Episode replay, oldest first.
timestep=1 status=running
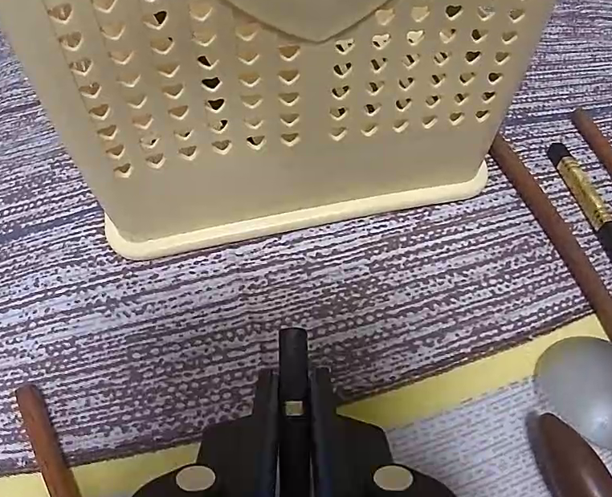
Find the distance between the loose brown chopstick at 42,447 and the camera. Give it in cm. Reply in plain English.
Its depth is about 11.4 cm.
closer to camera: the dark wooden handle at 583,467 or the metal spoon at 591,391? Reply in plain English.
The dark wooden handle, by the look of it.
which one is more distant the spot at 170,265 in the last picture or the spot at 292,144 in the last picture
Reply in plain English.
Looks like the spot at 170,265 in the last picture.
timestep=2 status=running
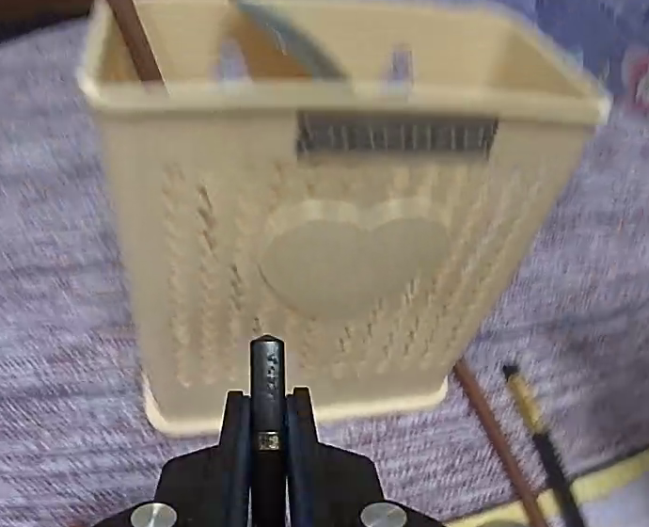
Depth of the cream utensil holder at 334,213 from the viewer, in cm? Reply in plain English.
That's 15.2 cm.
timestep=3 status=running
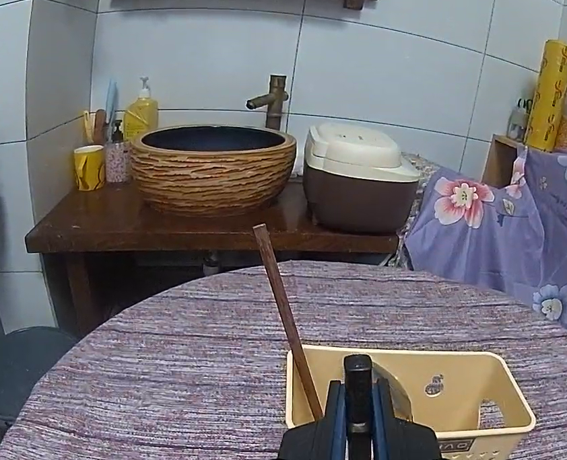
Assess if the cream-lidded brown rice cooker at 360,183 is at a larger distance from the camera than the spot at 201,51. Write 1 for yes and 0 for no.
0
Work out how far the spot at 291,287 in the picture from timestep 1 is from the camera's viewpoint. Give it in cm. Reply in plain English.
I'd say 14.6 cm.
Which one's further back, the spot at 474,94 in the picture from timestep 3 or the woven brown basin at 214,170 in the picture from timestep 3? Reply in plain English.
That's the spot at 474,94 in the picture from timestep 3.
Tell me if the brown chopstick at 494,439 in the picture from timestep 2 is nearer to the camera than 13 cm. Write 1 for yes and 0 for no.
0
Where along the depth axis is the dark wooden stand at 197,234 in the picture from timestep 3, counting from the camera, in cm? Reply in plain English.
Somewhere near 78.6 cm.
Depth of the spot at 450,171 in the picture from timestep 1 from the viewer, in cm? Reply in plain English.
About 15.6 cm.
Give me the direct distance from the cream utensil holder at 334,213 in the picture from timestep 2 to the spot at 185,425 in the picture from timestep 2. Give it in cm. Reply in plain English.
They're about 12.1 cm apart.
